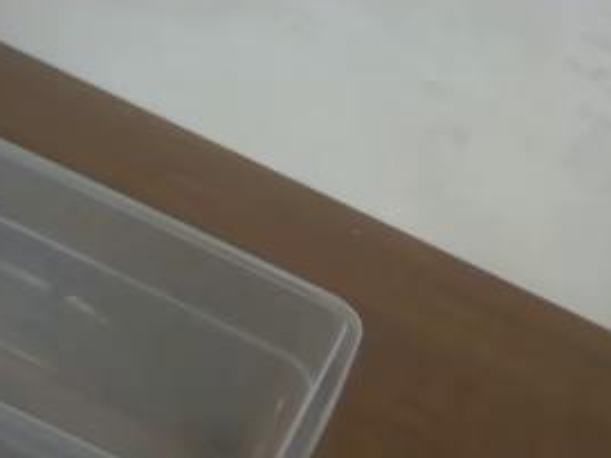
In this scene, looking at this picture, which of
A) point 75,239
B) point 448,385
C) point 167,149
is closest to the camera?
point 75,239

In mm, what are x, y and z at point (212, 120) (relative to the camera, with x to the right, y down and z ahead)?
(-83, -97, 665)

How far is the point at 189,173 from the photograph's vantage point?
59.4 cm

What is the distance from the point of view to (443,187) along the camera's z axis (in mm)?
620

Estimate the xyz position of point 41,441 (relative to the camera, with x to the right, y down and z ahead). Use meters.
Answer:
(-0.069, 0.056, 0.191)

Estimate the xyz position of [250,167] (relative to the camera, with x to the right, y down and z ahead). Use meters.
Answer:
(-0.048, -0.054, 0.649)

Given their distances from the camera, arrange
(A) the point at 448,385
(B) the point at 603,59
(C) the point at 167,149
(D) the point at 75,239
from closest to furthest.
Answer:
(D) the point at 75,239, (A) the point at 448,385, (B) the point at 603,59, (C) the point at 167,149

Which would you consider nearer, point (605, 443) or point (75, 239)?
point (75, 239)

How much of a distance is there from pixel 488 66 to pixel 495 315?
19.7 cm

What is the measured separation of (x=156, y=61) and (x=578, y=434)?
466 millimetres

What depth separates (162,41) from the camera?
0.66 m

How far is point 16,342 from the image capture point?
0.35 meters

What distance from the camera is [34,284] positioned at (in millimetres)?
332

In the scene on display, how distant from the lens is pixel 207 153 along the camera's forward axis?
64.2cm

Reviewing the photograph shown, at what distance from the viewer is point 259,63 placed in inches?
24.98

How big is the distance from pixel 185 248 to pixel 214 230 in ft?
0.75

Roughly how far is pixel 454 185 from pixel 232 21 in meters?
0.23

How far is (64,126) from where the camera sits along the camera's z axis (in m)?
0.59

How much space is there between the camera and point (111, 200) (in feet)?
1.00

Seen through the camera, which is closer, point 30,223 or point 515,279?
point 30,223

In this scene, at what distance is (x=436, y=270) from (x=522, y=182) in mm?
101

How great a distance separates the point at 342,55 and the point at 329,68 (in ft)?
0.05

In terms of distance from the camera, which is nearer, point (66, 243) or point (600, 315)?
point (66, 243)
